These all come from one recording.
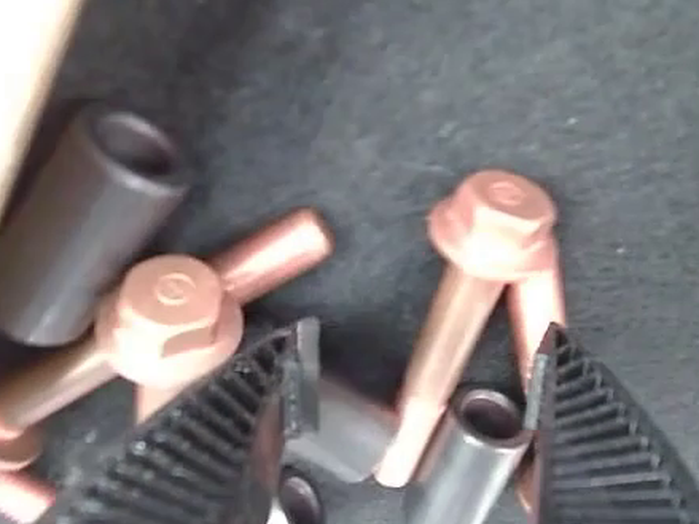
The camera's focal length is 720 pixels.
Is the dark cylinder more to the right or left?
left
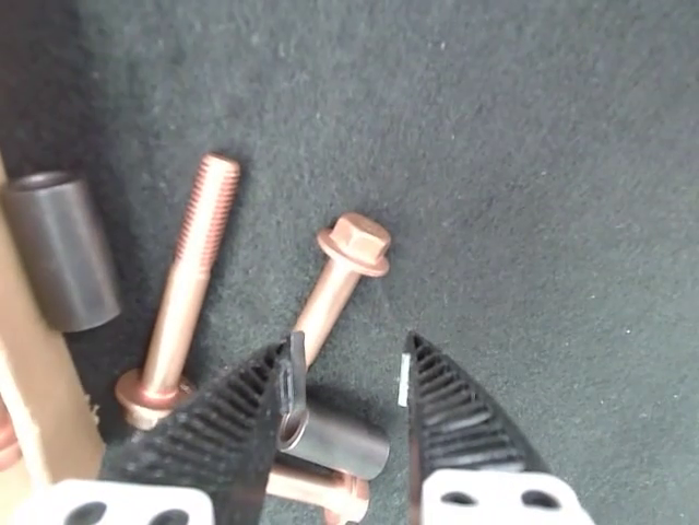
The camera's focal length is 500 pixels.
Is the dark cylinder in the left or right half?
left
